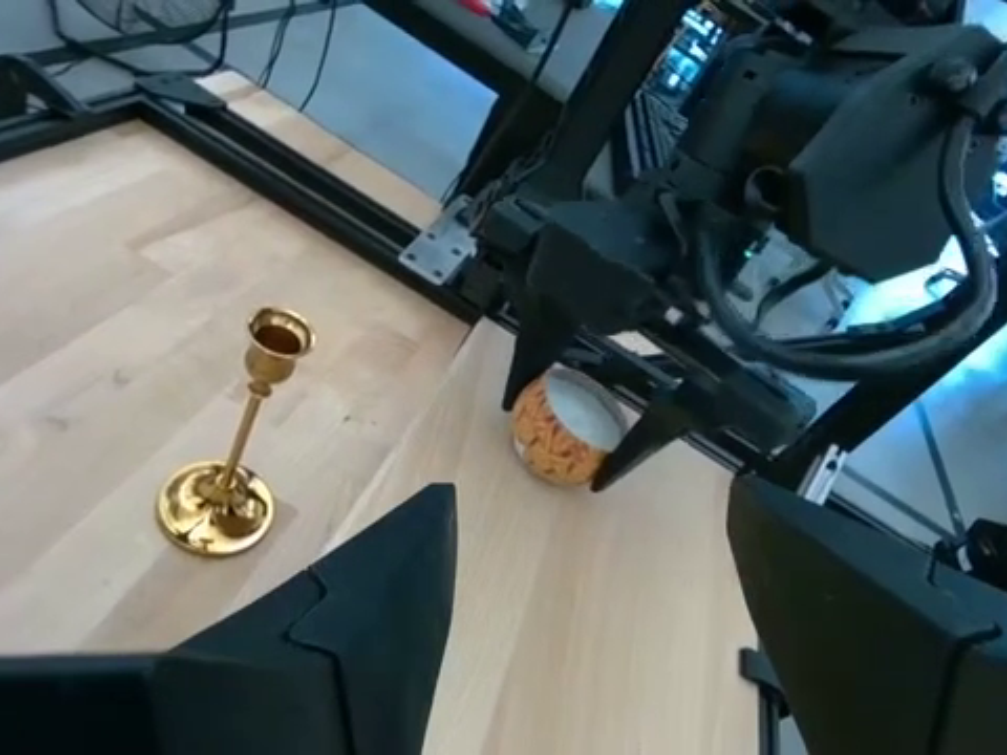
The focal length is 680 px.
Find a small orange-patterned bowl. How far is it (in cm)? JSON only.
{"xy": [569, 422], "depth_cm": 34.6}
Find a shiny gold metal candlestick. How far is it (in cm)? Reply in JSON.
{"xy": [215, 500], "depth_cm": 41.2}
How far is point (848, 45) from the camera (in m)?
0.237
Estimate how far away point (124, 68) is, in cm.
227.9
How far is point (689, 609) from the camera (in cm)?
55.9
